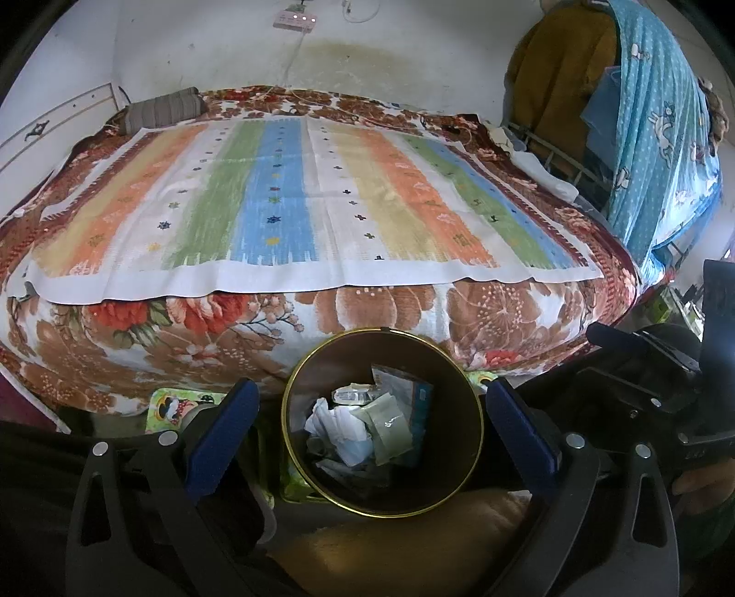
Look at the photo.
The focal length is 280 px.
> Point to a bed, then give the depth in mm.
(137, 340), 276 mm
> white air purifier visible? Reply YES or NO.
NO
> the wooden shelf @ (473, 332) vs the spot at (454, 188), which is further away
not found
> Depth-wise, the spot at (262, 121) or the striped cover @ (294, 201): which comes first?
the striped cover @ (294, 201)
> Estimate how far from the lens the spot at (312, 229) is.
408 mm
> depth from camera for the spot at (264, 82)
951 mm
